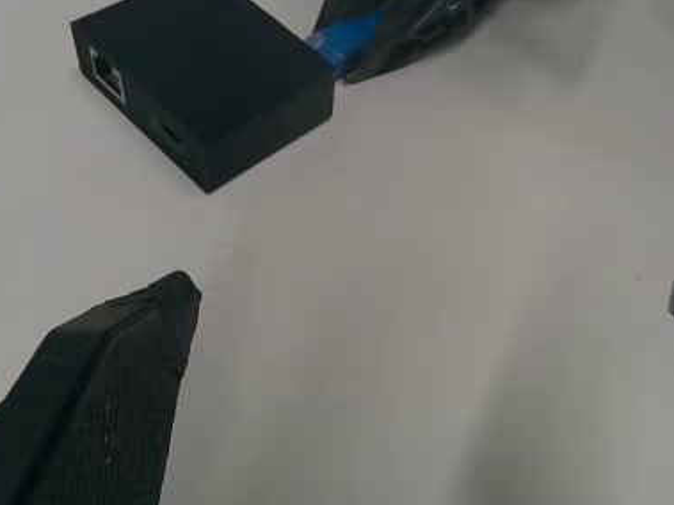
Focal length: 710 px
From the viewpoint of this photo, point <527, 128> is 0.196 metres away.
The box at <203, 75> sits 0.177 metres from the camera.
Looking through the camera, point <614, 95> is about 0.207 metres away.
Judging by eye, point <303, 128> is 0.187 metres from the camera.
From where the picture was taken, point <561, 370> is about 0.157 metres away.
Measured from the camera, the farther of point <98, 342> and point <260, 244> is point <260, 244>.
The z-distance from the camera to point <447, 205> is 0.180 metres.
